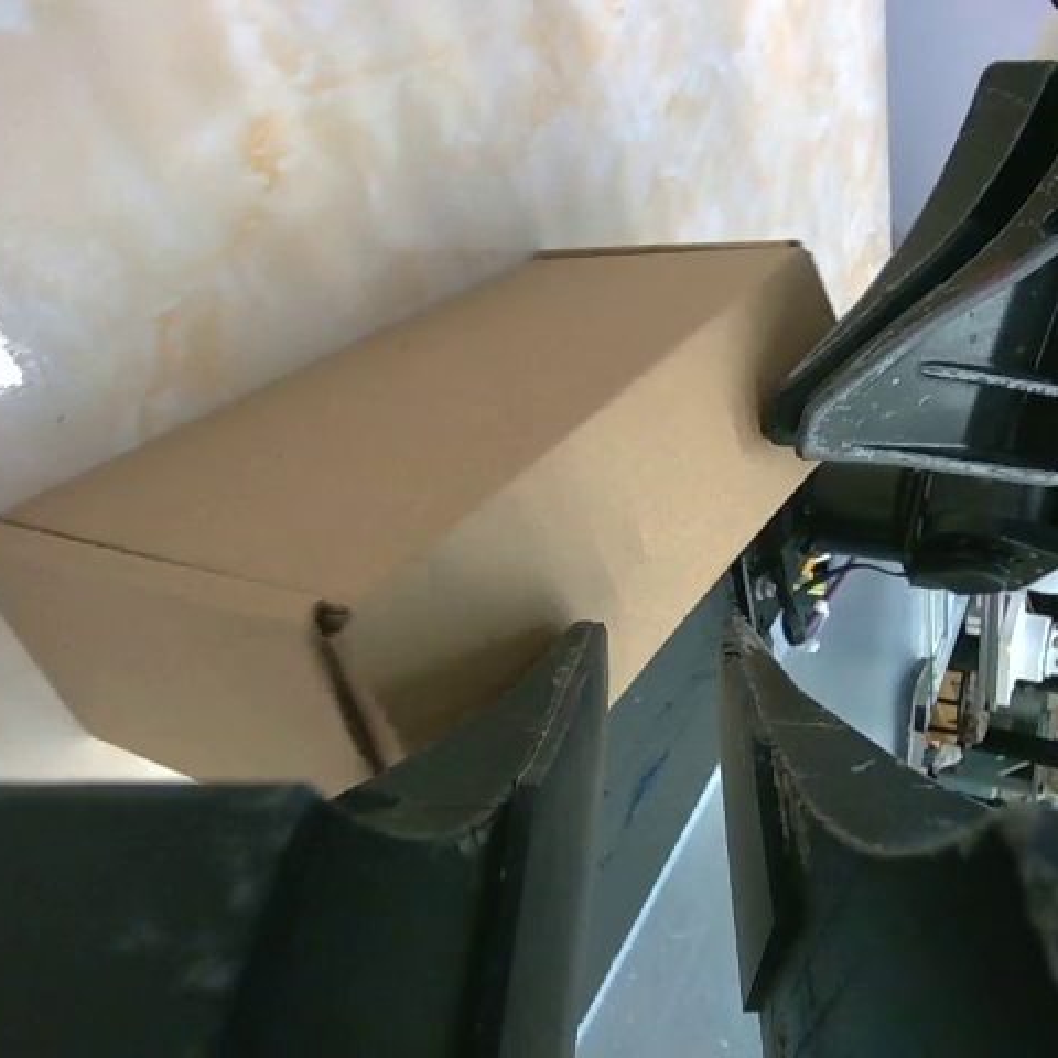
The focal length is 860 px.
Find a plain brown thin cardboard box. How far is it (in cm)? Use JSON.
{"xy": [278, 594], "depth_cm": 11.5}
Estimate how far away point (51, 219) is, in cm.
15.5
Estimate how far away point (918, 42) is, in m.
0.60
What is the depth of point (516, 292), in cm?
24.2
